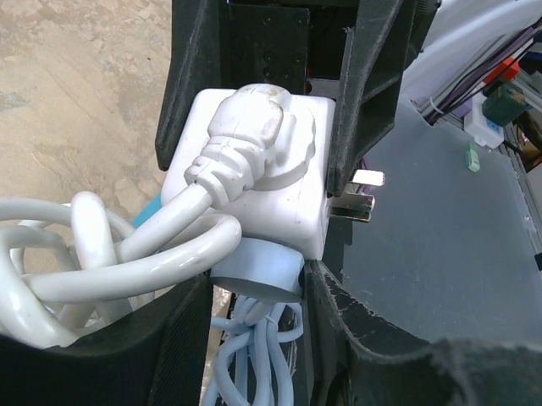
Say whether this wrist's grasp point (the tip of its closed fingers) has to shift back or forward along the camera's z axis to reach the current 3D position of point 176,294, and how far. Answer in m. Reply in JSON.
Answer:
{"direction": "back", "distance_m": 0.043}

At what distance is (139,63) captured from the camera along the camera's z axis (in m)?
0.43

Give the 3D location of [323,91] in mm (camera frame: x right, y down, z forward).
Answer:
(27, -58, 189)

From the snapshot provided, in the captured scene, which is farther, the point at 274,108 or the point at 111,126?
the point at 111,126

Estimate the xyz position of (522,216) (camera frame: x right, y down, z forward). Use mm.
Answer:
(484, 27, 677)

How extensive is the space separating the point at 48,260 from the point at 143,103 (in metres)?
0.20

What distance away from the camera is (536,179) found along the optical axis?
99.7cm

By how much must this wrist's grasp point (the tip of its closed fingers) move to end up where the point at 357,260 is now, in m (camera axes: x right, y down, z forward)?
(0.104, 0.040, 0.269)

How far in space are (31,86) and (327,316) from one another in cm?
37.9

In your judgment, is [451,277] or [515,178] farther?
[515,178]

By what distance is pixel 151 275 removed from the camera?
7.8cm

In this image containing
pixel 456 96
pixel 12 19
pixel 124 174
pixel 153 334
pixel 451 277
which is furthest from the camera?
pixel 456 96

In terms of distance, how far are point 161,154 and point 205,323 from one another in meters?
0.07

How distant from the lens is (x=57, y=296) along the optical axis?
0.249ft

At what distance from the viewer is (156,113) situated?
0.40 metres

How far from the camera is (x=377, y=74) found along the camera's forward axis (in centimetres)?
15.1

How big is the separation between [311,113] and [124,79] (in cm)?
35.2

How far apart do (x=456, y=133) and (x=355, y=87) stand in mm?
711

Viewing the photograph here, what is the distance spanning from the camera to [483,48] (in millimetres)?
576

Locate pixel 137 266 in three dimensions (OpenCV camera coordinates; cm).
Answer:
(-2.8, 1.3, 7.8)

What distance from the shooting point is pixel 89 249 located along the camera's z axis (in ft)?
0.27

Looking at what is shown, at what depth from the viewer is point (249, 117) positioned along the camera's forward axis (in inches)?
4.11

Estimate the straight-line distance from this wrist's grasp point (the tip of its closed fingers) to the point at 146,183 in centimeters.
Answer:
23.7

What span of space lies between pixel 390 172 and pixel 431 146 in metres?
0.16

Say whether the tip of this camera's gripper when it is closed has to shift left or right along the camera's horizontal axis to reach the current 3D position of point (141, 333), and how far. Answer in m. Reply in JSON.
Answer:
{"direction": "left", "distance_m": 0.025}

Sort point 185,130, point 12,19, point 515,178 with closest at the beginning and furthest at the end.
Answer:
point 185,130, point 12,19, point 515,178

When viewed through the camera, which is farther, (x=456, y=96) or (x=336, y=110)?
(x=456, y=96)
